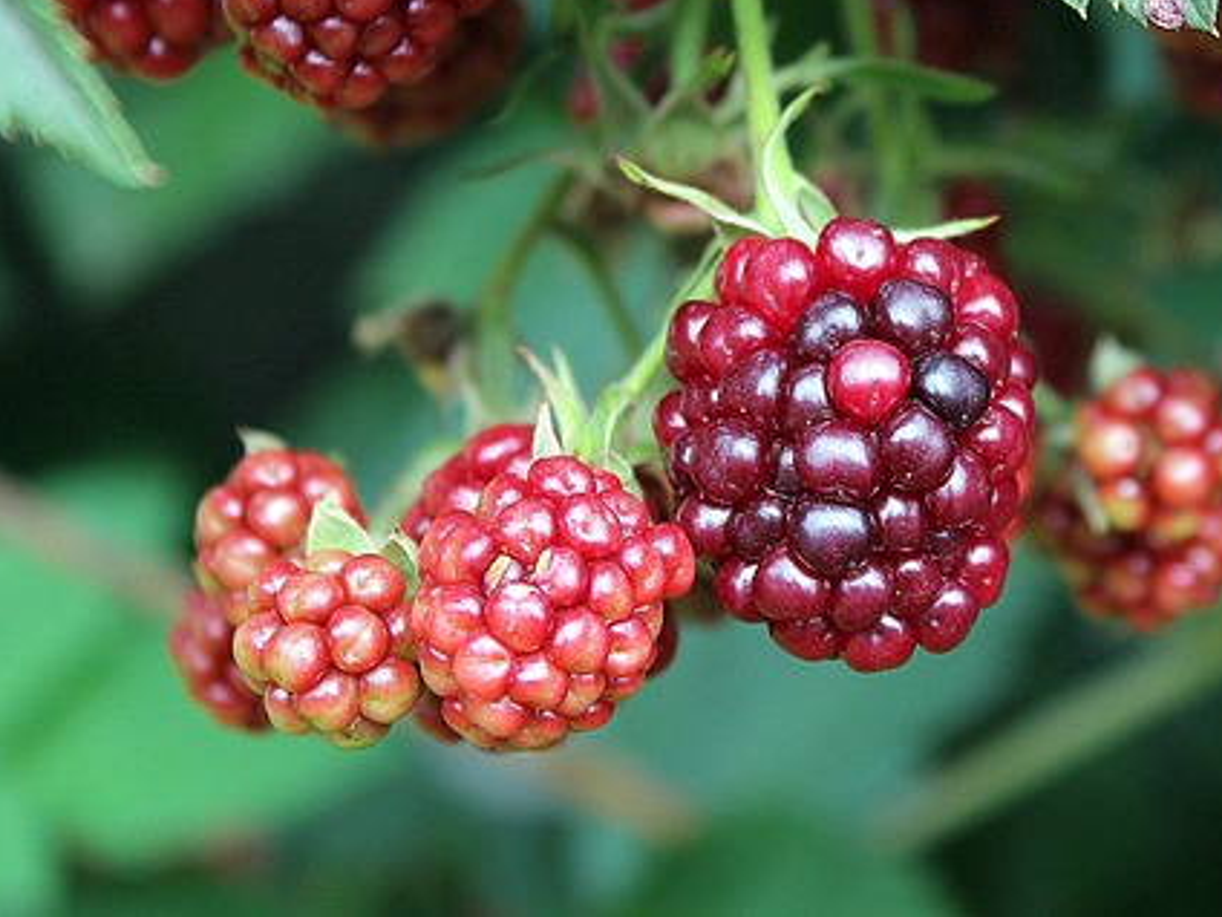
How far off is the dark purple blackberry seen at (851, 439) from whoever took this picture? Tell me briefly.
16.3 cm or so.

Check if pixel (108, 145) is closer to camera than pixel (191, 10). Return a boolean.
True

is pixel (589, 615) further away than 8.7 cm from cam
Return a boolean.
True

